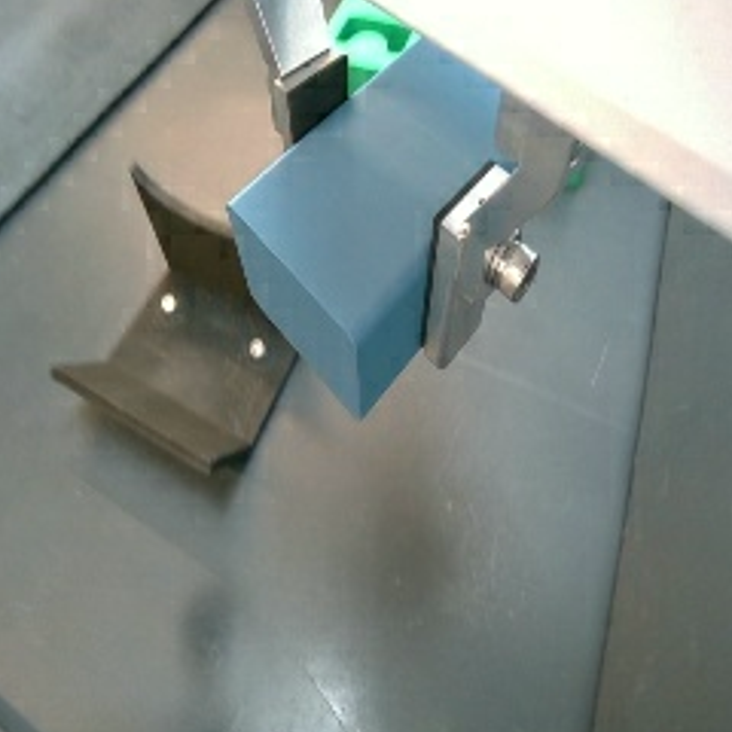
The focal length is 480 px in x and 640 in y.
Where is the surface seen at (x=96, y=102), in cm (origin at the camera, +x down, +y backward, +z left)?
(-19.1, -44.8, 26.1)

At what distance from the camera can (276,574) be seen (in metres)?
0.260

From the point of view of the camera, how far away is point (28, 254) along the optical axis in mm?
379

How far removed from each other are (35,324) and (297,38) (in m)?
0.321

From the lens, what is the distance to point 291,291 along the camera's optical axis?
11.5 centimetres

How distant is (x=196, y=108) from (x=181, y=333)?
0.717ft

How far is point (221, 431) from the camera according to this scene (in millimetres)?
288

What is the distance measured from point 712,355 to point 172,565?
31.3 cm

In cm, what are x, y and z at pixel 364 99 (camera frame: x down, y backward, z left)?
(-5.7, -13.3, 0.0)

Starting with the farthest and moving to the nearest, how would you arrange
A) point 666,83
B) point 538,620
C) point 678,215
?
point 678,215 → point 538,620 → point 666,83

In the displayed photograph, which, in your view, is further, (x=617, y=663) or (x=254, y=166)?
(x=254, y=166)

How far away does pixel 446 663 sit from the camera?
0.237 m

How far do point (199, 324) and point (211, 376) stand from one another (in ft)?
0.119

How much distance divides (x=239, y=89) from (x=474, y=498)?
376 mm

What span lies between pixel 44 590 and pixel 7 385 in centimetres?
12.5

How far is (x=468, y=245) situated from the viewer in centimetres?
10.4

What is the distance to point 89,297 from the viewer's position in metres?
0.356

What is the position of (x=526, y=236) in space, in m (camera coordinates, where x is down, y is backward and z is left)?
(-0.074, -0.359, -0.121)

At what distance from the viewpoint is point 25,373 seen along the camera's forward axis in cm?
32.8

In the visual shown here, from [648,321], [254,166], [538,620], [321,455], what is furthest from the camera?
[254,166]

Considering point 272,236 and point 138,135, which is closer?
point 272,236

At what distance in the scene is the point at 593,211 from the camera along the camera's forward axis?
36.6cm

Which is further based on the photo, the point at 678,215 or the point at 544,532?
the point at 678,215
